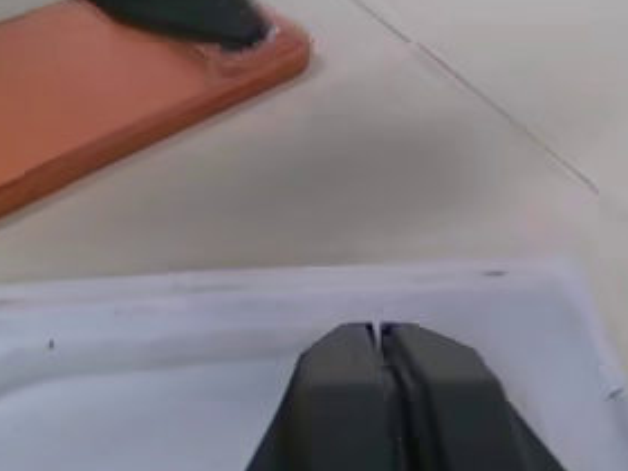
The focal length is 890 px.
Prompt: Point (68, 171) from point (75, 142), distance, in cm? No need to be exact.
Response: It comes to 1 cm.

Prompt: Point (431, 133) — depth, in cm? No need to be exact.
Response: 30 cm, roughly.

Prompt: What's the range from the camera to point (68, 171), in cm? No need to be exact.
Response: 26 cm from the camera.

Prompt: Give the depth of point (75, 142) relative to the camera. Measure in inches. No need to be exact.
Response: Approximately 10 in.

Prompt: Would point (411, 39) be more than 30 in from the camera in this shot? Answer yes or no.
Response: no

